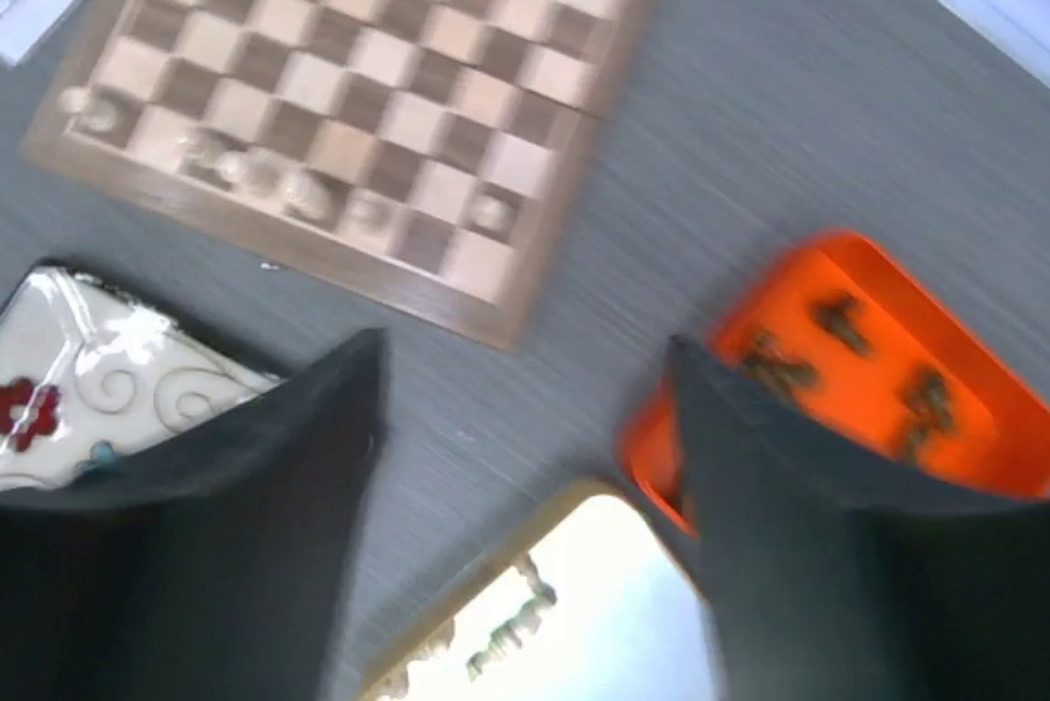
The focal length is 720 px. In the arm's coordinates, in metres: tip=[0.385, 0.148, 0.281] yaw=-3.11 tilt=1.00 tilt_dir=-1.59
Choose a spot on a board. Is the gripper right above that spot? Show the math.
Board: at (350, 61)
Spot straight below the gripper: (494, 348)
Offset right in the picture ~ -0.083 m
Offset up in the picture ~ 0.160 m
Picture right, in the arm's axes = (cos(yaw), sin(yaw)) = (cos(-3.11), sin(-3.11)) = (-1.000, -0.032)
Picture up, in the arm's axes = (-sin(yaw), cos(yaw)) = (0.032, -1.000)
Move = offset right * picture right + offset up * picture up = -0.083 * (-1.000, -0.032) + 0.160 * (0.032, -1.000) = (0.088, -0.157) m
Target = tip + move = (0.385, 0.148) + (0.088, -0.157) = (0.473, -0.009) m
Distance to move = sqrt(0.088**2 + (-0.157)**2) = 0.180 m
Lined up (within 0.02 m)? 0.180 >= 0.02, so no
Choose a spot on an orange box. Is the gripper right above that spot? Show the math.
Orange box: at (1008, 445)
Spot straight below the gripper: (494, 348)
Offset right in the picture ~ 0.313 m
Offset up in the picture ~ -0.057 m
Picture right, in the arm's axes = (cos(yaw), sin(yaw)) = (cos(-3.11), sin(-3.11)) = (-1.000, -0.032)
Picture up, in the arm's axes = (-sin(yaw), cos(yaw)) = (0.032, -1.000)
Move = offset right * picture right + offset up * picture up = 0.313 * (-1.000, -0.032) + (-0.057) * (0.032, -1.000) = (-0.315, 0.047) m
Target = tip + move = (0.385, 0.148) + (-0.315, 0.047) = (0.070, 0.195) m
Distance to move = sqrt((-0.315)**2 + 0.047**2) = 0.318 m
Lined up (within 0.02 m)? 0.318 >= 0.02, so no
